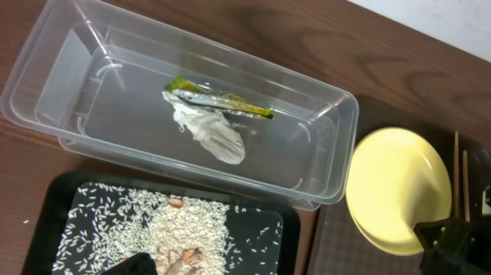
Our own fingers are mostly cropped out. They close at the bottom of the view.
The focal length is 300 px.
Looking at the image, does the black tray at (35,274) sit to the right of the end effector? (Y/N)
N

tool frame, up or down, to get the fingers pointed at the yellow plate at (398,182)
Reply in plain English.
You'd move down.

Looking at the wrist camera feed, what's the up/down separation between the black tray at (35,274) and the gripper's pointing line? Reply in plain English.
6.4 inches down in the tool frame.

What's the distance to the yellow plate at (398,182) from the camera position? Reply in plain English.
The depth is 17.9 inches.

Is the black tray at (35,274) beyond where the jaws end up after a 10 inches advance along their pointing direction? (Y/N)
N

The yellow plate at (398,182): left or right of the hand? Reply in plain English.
My answer: right.

